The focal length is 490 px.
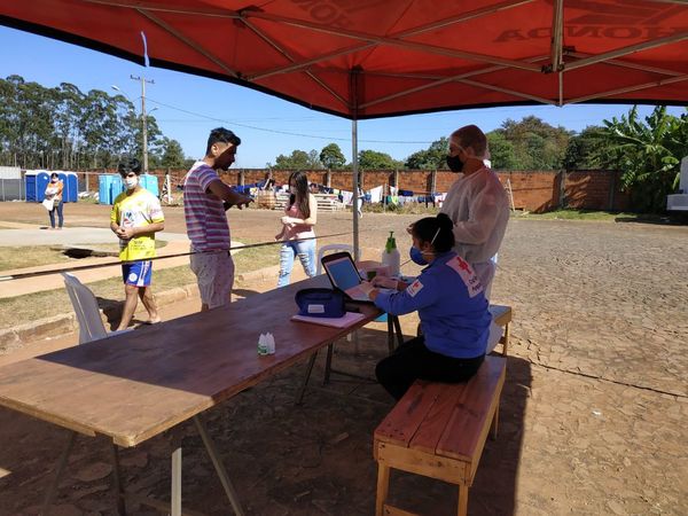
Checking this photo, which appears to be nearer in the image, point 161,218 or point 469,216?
point 469,216

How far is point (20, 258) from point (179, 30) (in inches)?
282

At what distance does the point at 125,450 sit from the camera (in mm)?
3066

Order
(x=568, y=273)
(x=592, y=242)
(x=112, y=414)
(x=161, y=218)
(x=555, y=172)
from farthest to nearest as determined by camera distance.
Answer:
(x=555, y=172) > (x=592, y=242) > (x=568, y=273) > (x=161, y=218) > (x=112, y=414)

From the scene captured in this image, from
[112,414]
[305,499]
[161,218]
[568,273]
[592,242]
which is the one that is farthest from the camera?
[592,242]

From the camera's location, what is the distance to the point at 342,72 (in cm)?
453

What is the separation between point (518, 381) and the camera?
164 inches

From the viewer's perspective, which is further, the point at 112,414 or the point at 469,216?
the point at 469,216

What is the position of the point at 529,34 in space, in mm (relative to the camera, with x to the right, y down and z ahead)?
(1175, -1415, 3086)

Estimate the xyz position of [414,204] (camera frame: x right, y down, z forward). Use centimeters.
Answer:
(412, -312, 2844)

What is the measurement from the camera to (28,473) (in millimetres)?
2754

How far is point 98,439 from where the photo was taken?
124 inches

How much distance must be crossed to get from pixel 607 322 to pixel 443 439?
4.60 meters

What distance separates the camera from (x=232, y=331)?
2549 mm

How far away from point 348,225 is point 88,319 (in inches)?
620

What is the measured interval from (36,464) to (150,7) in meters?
2.65

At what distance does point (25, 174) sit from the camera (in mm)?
32844

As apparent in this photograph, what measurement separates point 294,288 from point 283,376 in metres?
0.96

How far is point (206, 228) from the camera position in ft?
11.8

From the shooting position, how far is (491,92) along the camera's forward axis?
450 centimetres

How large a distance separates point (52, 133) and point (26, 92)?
6.35 m

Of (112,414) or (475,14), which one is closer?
(112,414)

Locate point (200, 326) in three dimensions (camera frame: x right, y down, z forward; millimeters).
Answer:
(-781, 370, 2639)
